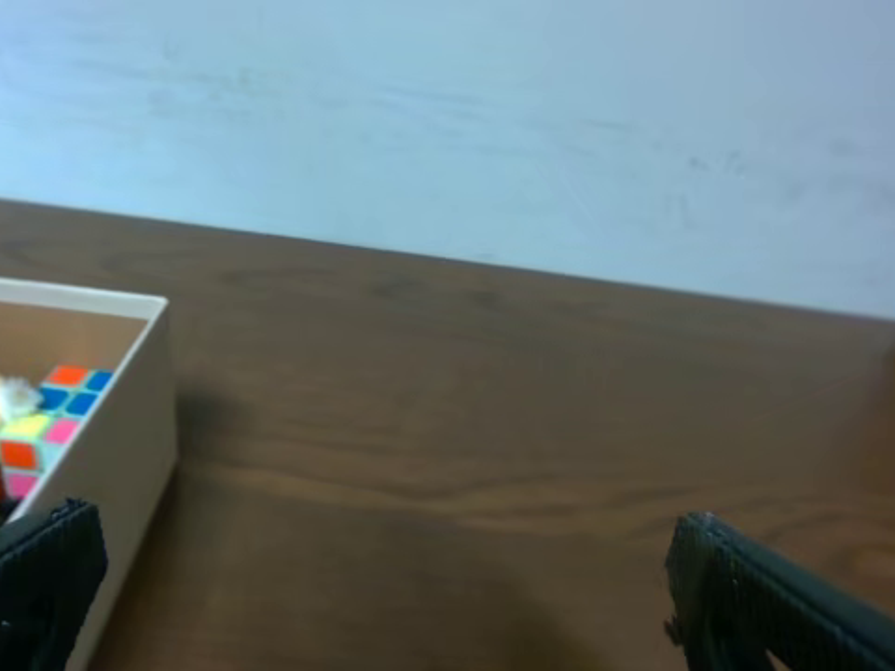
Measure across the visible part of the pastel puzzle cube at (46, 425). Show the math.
Physical size ≈ 6.2 cm
Endpoints: (4, 475), (95, 369)
Apparent size = sqrt((95 - 4)^2 + (475 - 369)^2) = 140 px
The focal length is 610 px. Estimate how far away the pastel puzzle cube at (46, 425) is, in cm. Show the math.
Distance from the camera = focal length * physical size / apparent size = 610 * 6.2 / 140 = 27.0 cm
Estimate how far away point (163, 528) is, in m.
0.296
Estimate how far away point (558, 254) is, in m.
0.607
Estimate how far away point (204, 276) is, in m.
0.519
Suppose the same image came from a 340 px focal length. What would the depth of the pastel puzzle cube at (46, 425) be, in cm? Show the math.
Distance from the camera = focal length * physical size / apparent size = 340 * 6.2 / 140 = 15.1 cm
